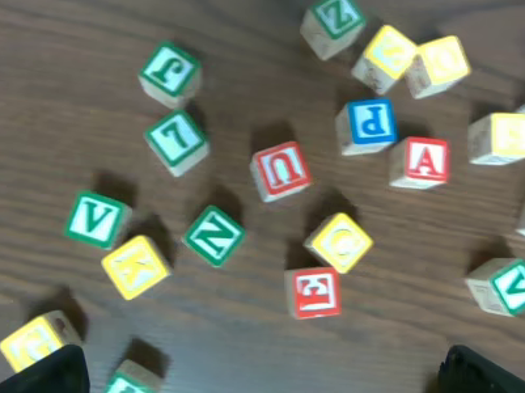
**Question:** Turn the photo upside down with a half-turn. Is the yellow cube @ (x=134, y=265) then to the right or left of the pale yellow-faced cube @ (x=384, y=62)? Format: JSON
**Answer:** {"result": "right"}

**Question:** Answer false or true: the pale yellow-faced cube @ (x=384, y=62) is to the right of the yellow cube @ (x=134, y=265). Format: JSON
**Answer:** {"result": "true"}

